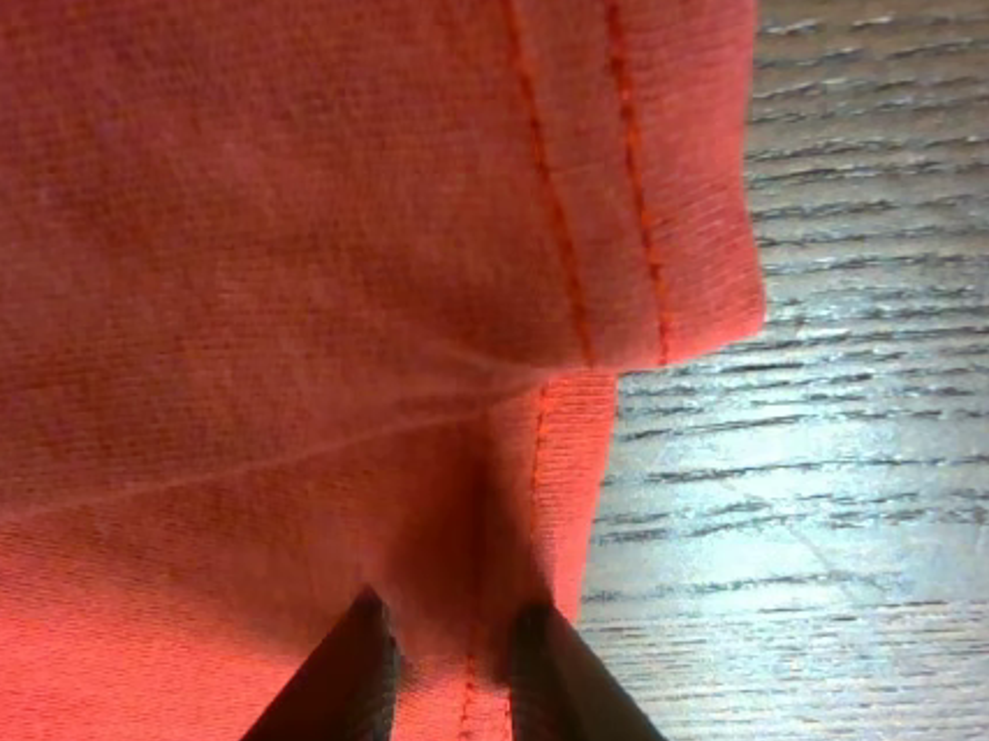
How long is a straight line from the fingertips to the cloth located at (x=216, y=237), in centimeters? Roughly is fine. 6 centimeters.
